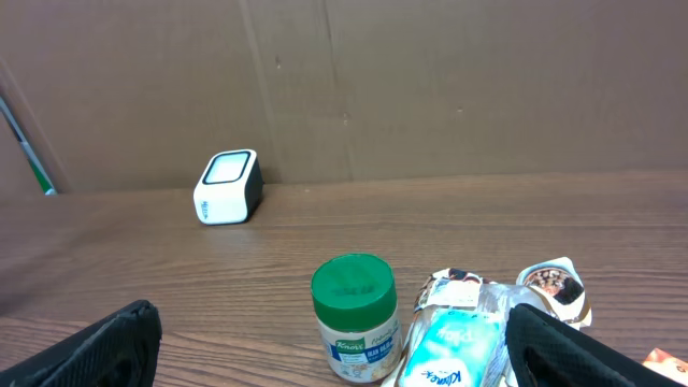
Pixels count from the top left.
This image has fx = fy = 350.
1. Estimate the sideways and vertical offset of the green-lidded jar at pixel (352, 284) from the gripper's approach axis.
The gripper should go 7 millimetres to the right and 102 millimetres down.
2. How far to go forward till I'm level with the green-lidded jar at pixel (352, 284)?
Roughly 139 millimetres ahead of the tips.
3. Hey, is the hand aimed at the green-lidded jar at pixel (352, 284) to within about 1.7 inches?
no
